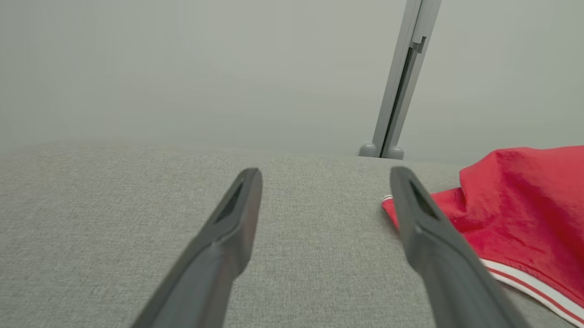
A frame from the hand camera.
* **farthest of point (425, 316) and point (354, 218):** Point (354, 218).
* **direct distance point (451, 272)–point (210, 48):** 67.1 cm.
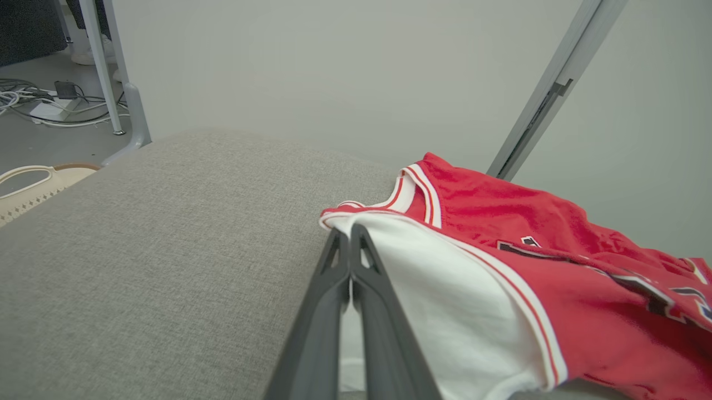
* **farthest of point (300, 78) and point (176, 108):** Point (176, 108).
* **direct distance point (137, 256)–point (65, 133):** 111.5 cm.
